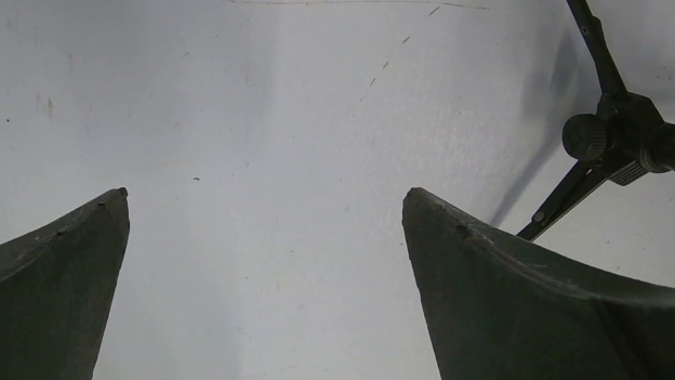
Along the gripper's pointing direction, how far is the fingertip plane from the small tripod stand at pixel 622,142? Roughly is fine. 53 millimetres
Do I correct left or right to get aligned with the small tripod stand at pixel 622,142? right
